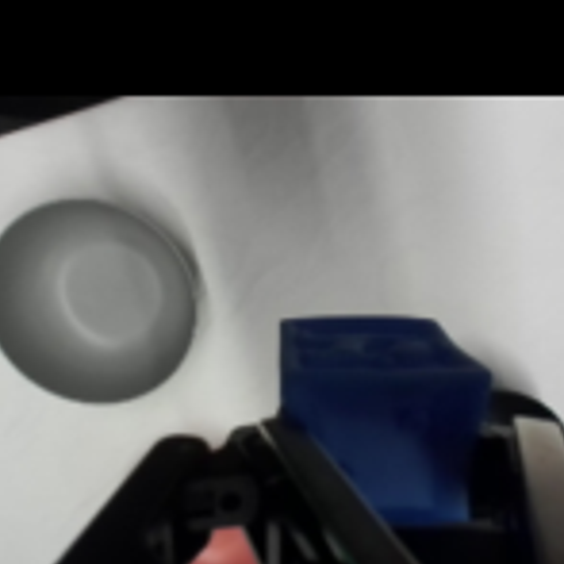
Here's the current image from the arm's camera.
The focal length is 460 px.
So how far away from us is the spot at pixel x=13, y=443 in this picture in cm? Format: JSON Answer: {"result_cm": 45.8}
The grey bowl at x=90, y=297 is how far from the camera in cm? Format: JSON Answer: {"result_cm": 43.4}
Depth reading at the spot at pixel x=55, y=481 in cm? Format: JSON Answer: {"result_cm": 46.7}
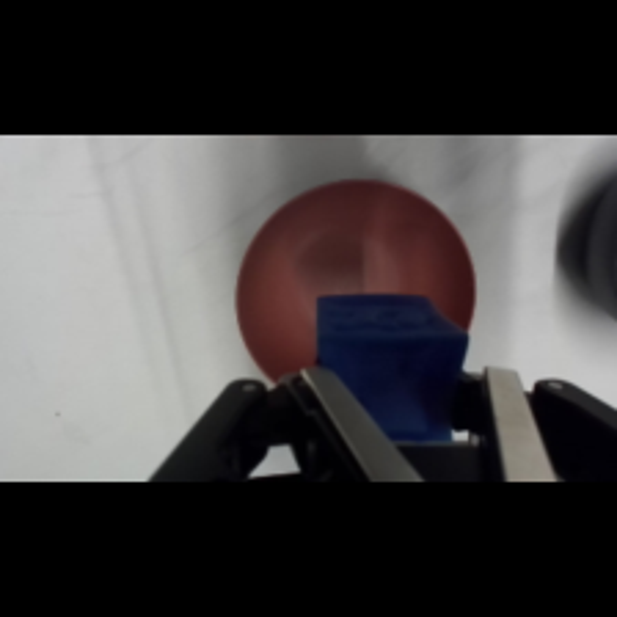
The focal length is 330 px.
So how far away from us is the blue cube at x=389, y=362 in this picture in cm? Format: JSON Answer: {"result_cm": 12.2}
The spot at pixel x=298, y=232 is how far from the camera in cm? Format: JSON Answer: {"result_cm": 26.9}
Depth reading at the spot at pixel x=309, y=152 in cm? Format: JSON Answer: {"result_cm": 27.0}
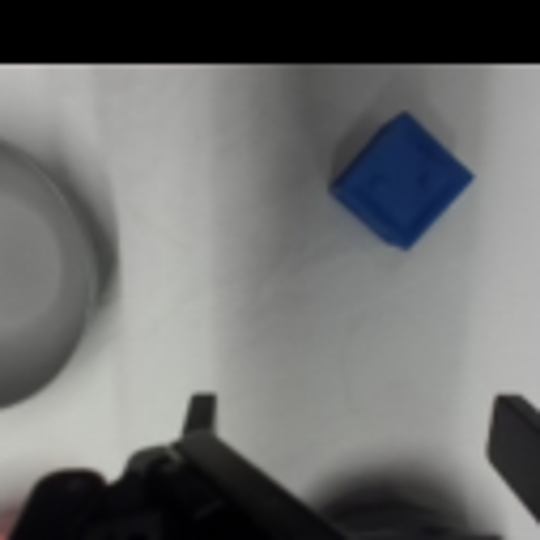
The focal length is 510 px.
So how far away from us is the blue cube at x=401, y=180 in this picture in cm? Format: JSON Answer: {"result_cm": 30.6}
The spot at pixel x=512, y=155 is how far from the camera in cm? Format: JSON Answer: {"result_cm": 35.2}
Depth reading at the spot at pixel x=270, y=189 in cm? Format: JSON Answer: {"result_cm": 35.3}
